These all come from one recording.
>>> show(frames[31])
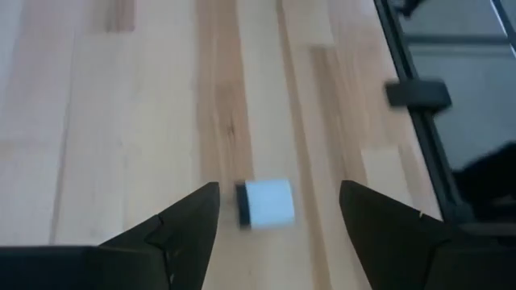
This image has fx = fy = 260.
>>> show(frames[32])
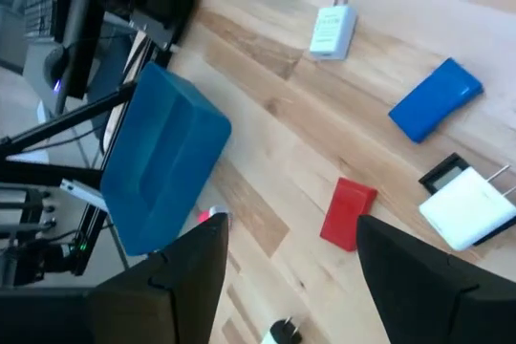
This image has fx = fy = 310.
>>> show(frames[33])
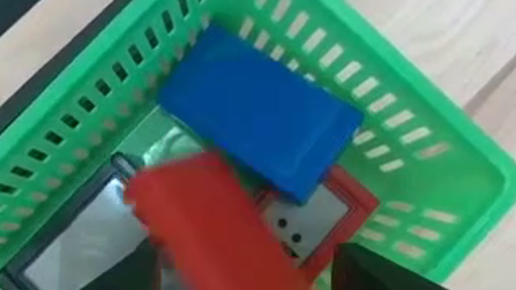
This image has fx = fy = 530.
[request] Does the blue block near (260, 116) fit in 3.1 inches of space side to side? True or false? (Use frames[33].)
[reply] true
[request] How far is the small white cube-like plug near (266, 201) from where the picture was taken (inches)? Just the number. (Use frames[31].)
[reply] 6.3
